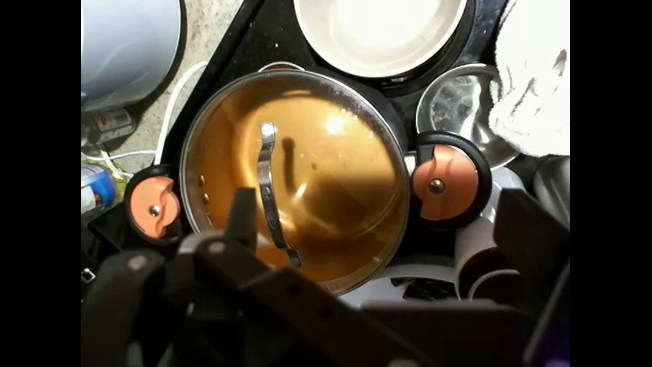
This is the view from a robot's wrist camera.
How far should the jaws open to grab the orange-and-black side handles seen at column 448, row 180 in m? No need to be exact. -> 0.06 meters
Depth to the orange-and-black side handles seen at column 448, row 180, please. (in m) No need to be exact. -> 0.36 meters
